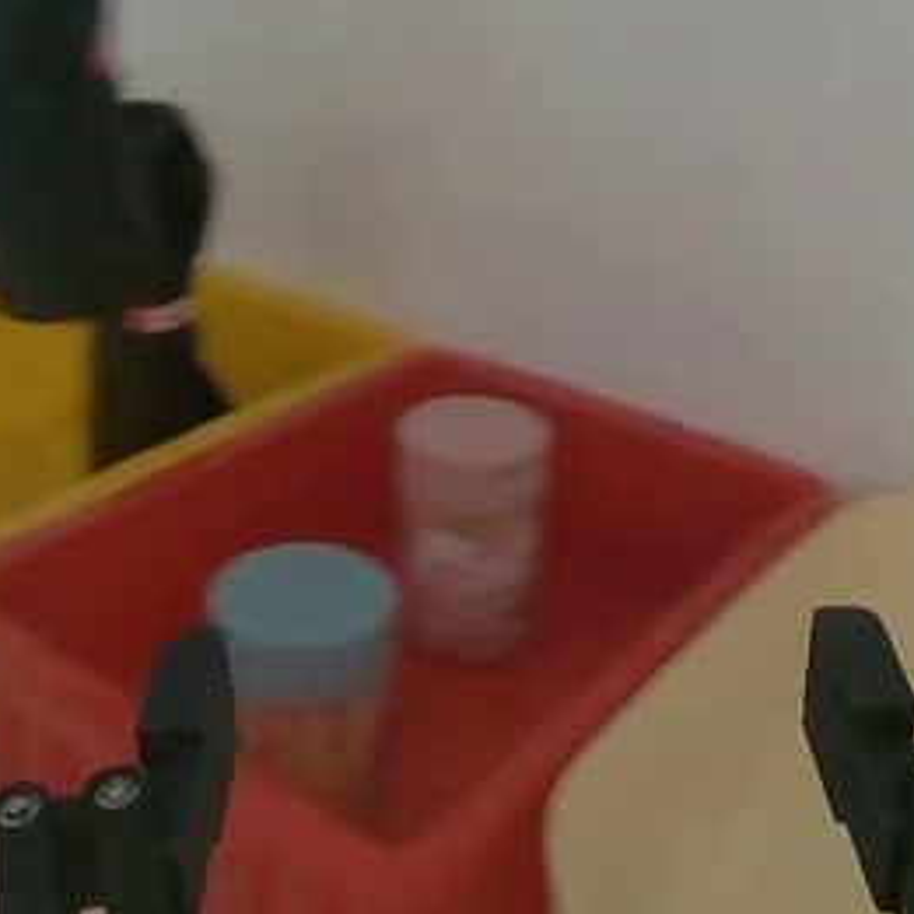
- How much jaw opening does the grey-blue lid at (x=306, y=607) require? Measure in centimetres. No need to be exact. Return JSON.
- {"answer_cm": 5}
